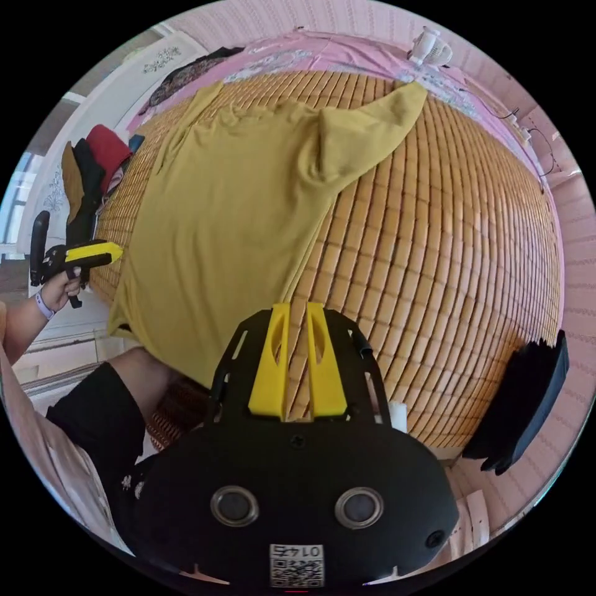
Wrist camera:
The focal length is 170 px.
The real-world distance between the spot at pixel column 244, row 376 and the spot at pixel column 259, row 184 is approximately 27 cm.
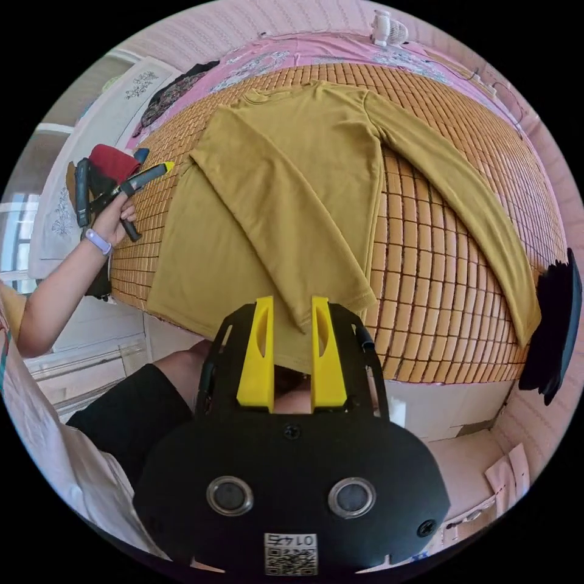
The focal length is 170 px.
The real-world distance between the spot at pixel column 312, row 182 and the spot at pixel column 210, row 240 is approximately 20 cm.
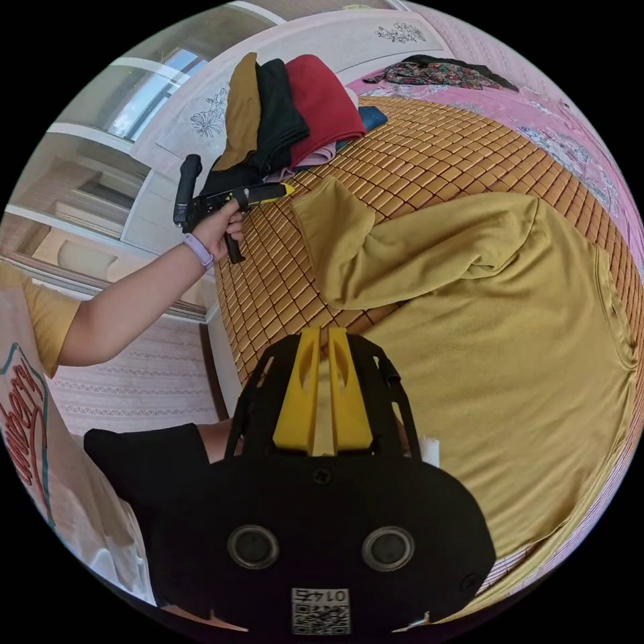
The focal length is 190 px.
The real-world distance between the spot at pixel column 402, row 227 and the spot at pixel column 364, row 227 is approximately 5 cm.
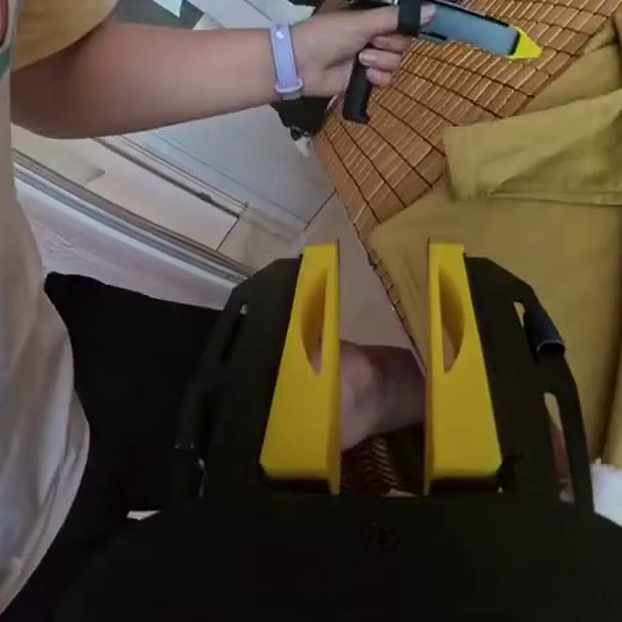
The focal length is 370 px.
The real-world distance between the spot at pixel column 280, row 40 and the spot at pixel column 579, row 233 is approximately 28 cm.
